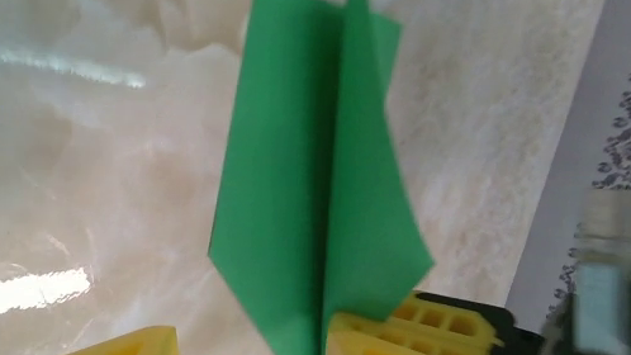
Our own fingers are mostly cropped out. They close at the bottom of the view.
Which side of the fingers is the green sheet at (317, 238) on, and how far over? Right: 2.8 cm.
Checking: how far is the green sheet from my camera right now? About 21.8 cm.
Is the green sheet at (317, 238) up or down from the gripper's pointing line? Down.
